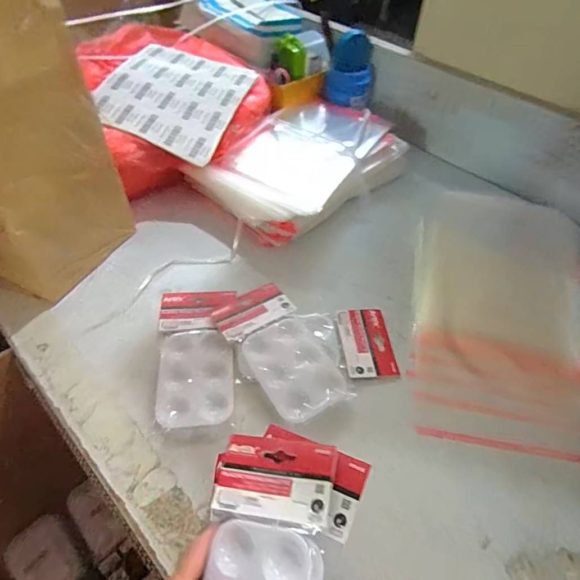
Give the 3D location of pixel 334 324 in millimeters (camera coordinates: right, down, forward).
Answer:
(58, 45, 550)

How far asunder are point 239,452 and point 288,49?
714 millimetres

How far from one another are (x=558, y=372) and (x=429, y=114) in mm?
499

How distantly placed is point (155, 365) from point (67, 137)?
0.286 meters

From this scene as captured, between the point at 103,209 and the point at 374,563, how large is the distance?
53.3 cm

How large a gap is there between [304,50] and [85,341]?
638 mm

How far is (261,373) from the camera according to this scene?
492 millimetres

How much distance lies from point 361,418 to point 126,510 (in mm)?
256

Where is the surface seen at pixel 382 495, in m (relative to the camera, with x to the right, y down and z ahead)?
(0.093, 0.207, 0.429)

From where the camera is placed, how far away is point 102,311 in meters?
0.568

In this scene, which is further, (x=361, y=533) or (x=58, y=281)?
(x=58, y=281)

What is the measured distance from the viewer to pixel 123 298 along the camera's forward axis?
1.905ft

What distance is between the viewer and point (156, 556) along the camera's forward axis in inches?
15.53

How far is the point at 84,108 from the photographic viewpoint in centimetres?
50.1

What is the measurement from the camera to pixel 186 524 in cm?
41.1

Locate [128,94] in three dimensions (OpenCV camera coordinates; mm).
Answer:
(-250, -304, 660)

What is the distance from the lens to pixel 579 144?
0.646 metres

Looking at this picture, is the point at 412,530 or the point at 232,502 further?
the point at 412,530

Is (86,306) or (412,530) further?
(86,306)

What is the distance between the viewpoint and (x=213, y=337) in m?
0.526

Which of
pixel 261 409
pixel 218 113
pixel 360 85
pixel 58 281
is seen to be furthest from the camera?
pixel 360 85

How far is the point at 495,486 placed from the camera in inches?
17.07

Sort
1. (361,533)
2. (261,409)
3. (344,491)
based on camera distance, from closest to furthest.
(344,491) < (361,533) < (261,409)
